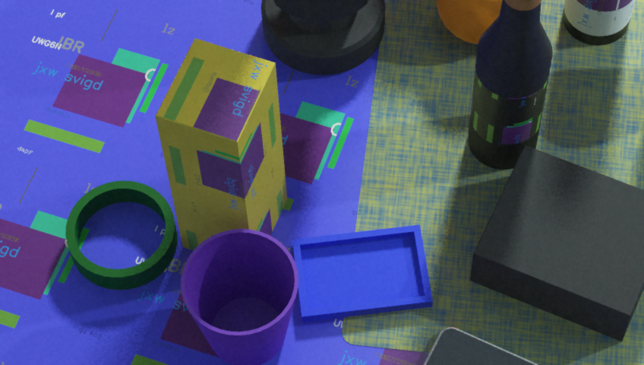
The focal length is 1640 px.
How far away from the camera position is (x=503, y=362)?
1.314 m

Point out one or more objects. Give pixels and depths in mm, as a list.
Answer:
- box (566,243): 1318 mm

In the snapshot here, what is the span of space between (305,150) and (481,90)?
181 mm

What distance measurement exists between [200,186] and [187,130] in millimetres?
83

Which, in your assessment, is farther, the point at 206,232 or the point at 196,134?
the point at 206,232

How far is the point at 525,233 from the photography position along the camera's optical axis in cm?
132.4

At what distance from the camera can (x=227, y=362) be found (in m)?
1.327

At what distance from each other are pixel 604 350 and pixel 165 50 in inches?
18.71

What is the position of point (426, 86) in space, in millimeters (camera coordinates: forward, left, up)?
(1454, -93, 85)

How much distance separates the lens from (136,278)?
135.0 cm

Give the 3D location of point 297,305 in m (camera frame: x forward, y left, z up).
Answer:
(1.352, 0.020, -0.101)

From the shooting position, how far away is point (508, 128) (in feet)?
4.433

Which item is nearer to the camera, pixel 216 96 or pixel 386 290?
pixel 216 96

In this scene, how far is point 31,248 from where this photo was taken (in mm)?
1384

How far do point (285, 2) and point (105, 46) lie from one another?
199 mm

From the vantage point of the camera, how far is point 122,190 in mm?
1386

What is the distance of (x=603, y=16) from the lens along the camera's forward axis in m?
1.431

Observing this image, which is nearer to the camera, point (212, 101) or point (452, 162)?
point (212, 101)
